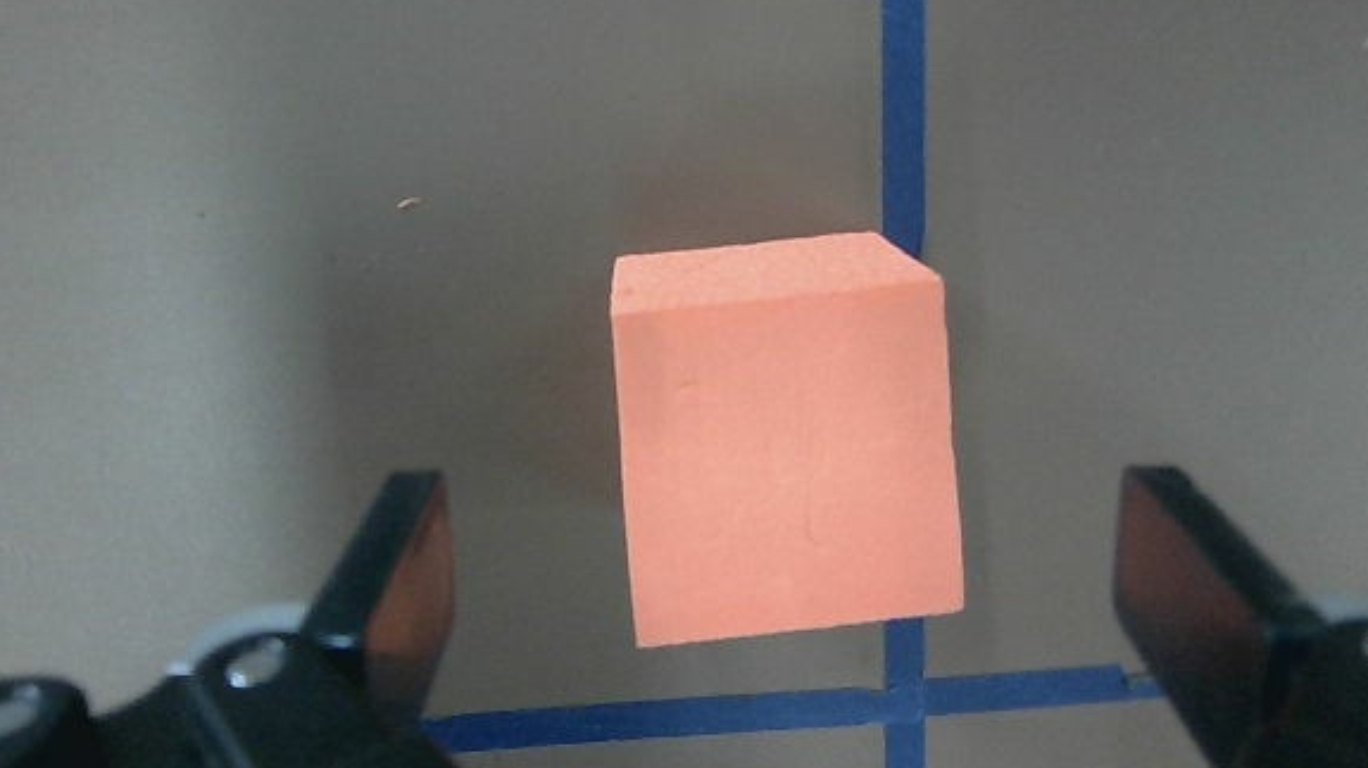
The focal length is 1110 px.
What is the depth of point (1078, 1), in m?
0.25
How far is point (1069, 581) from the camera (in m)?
0.27
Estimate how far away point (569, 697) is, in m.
0.27
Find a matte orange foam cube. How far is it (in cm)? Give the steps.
Pixel: (783, 364)
Edges: (622, 448), (950, 425)
Size in the image = sqrt((950 - 622)^2 + (448 - 425)^2) = 329 px
True size ≈ 5.8 cm
Depth = focal length * true size / size in the image = 1110 * 5.8 / 329 = 19.6 cm
